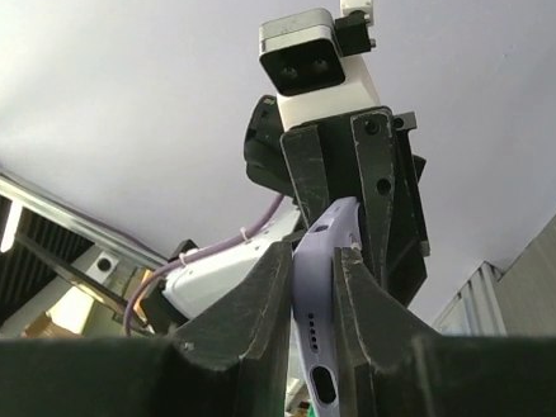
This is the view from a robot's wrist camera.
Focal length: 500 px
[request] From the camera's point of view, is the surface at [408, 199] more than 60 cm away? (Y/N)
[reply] N
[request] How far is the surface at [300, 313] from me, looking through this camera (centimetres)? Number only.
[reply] 14.0
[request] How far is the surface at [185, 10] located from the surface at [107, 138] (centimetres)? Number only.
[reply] 26.3
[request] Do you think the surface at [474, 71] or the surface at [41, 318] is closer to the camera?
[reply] surface at [474, 71]
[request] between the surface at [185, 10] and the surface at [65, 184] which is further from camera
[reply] surface at [65, 184]
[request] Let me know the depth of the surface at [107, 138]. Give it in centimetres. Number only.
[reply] 85.8
